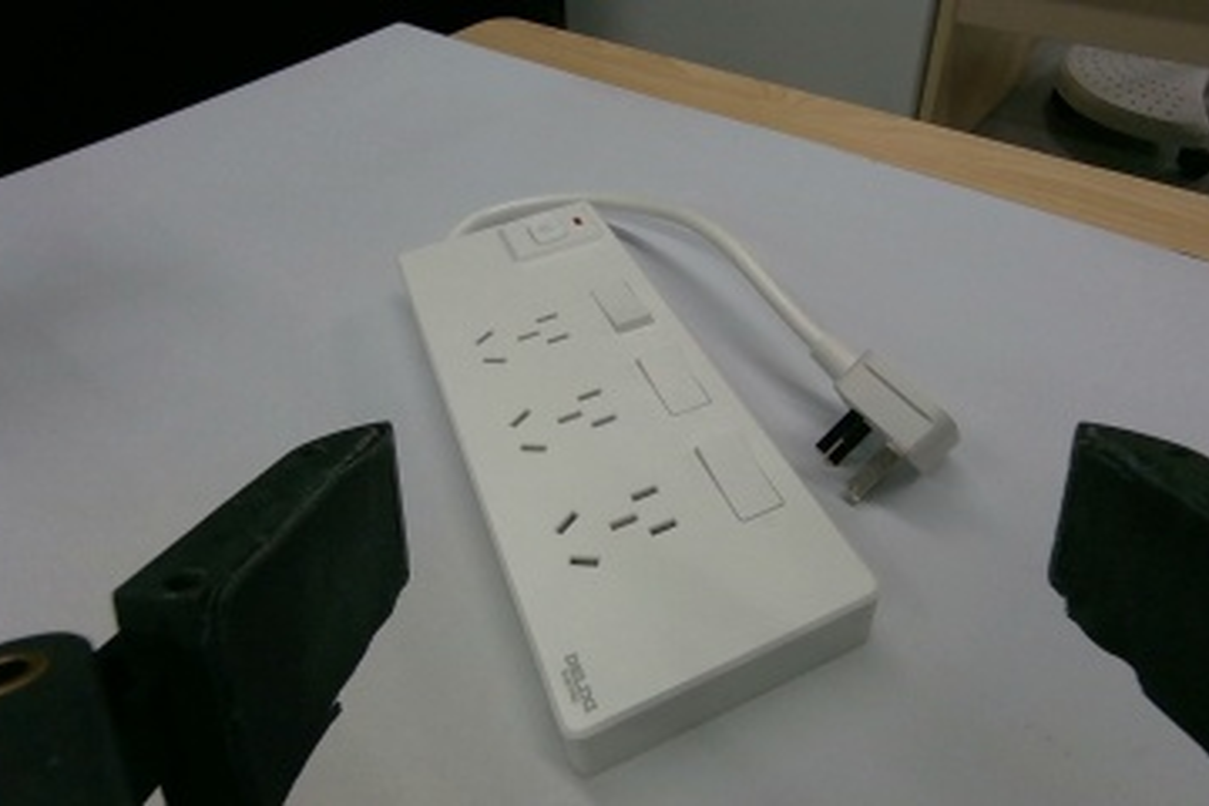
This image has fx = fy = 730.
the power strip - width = 8.2 cm
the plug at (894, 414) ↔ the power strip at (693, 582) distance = 7.8 cm
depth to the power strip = 18.6 cm
